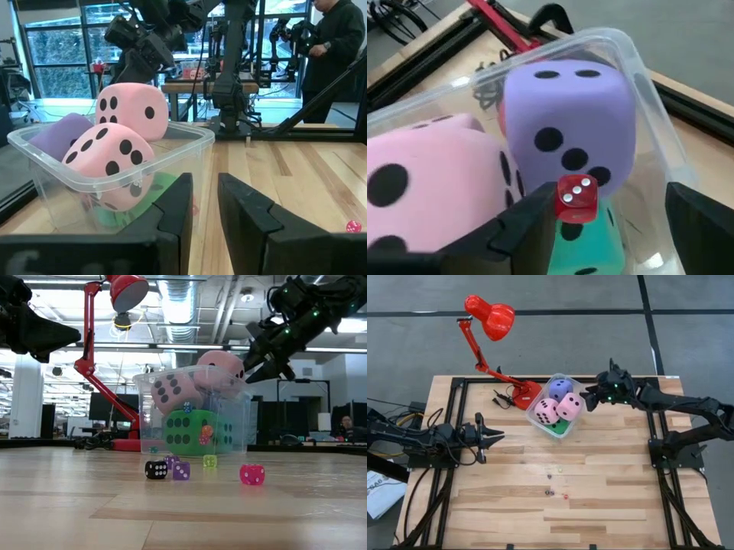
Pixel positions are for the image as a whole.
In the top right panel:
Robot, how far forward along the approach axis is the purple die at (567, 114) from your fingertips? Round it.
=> about 7 centimetres
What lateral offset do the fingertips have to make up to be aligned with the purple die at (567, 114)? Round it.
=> left 2 centimetres
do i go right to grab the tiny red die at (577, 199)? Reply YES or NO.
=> NO
